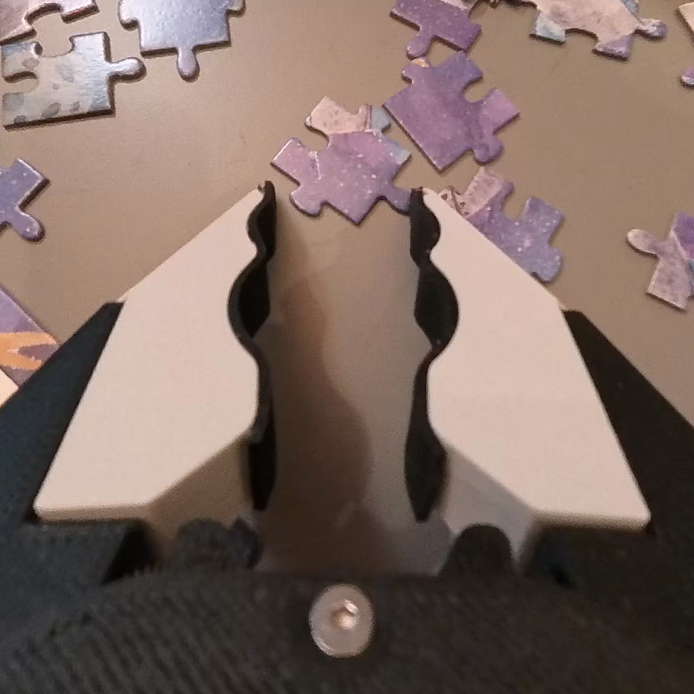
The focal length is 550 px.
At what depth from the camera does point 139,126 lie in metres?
0.151

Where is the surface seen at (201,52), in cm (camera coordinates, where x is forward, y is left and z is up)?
(15.3, 4.5, 9.1)

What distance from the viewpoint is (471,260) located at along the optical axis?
10.3 cm

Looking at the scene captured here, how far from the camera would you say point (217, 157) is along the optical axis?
0.496ft

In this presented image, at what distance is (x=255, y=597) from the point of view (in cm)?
5.7

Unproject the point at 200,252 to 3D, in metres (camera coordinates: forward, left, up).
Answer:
(0.104, 0.028, 0.019)

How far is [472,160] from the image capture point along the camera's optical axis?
0.153 metres

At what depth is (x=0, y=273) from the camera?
147 millimetres

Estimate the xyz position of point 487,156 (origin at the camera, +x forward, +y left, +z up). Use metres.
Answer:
(0.153, -0.041, 0.057)

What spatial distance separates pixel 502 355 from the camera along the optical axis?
8.5 cm

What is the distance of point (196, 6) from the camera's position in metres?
0.153

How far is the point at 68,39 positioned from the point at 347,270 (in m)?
0.111

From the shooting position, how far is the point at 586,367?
83 mm
